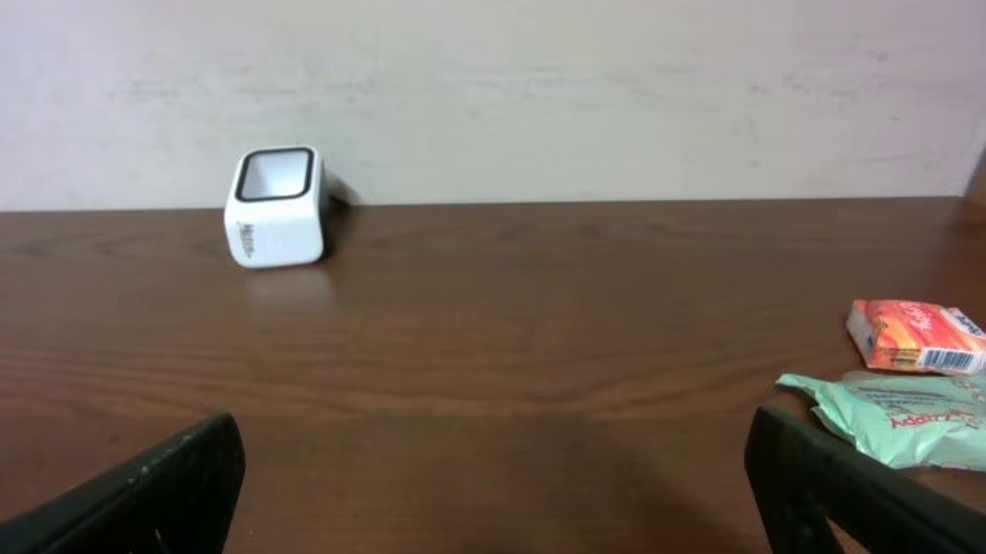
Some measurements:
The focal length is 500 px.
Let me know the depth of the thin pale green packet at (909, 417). 29.3 cm
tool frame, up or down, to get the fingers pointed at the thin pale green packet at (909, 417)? down
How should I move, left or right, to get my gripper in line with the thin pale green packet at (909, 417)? right
